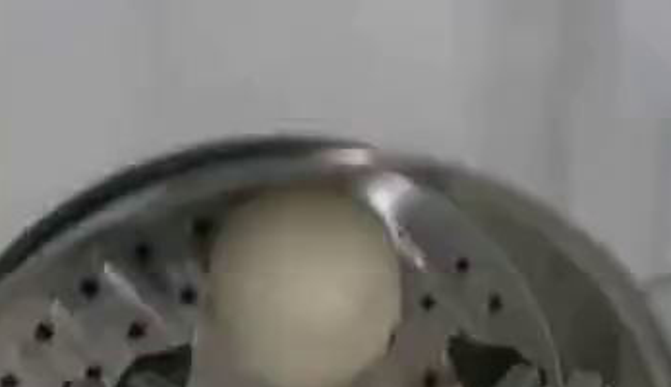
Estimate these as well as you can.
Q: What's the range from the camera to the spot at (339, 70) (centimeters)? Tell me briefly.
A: Roughly 41.2 cm from the viewpoint.
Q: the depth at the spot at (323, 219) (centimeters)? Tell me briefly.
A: 22.1 cm.
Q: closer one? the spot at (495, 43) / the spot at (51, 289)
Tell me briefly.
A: The closer one is the spot at (51, 289).
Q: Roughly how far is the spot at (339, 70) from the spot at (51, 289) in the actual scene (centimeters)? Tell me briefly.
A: 24.5 cm or so.
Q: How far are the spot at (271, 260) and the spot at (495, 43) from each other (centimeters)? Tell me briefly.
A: Roughly 29.8 cm.
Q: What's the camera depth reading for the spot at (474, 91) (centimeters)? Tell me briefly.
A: Maybe 44.5 cm.
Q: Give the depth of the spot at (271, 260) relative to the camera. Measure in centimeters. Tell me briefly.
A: I'd say 21.2 cm.
